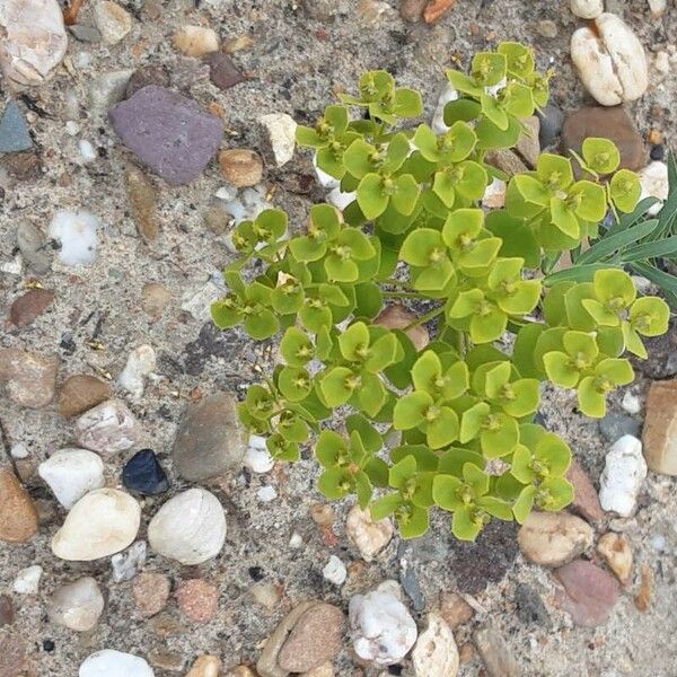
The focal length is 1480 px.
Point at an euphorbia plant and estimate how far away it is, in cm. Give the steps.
Location: (463, 297)
Endpoints: (402, 534), (503, 43)
Apparent span = √((503 - 402)² + (534 - 43)²) = 501 px
True span ≈ 14.2 cm
Depth = focal length · true span / apparent span = 1480 · 14.2 / 501 = 41.9 cm
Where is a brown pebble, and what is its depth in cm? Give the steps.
Location: (81, 394)
Endpoints: (58, 404), (107, 384)
Apparent span = √((107 - 58)² + (404 - 384)²) = 53 px
True span ≈ 1.8 cm
Depth = focal length · true span / apparent span = 1480 · 1.8 / 53 = 50.3 cm
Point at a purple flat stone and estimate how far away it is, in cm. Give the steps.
Location: (167, 132)
Endpoints: (117, 104), (210, 159)
Apparent span = √((210 - 117)² + (159 - 104)²) = 108 px
True span ≈ 3.8 cm
Depth = focal length · true span / apparent span = 1480 · 3.8 / 108 = 52.1 cm
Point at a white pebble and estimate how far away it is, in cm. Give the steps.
Location: (380, 626)
Endpoints: (368, 592), (395, 662)
Apparent span = √((395 - 368)² + (662 - 592)²) = 75 px
True span ≈ 2.6 cm
Depth = focal length · true span / apparent span = 1480 · 2.6 / 75 = 51.3 cm
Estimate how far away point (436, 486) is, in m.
0.405
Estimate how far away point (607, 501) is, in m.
0.557
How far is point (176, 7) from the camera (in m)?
0.533
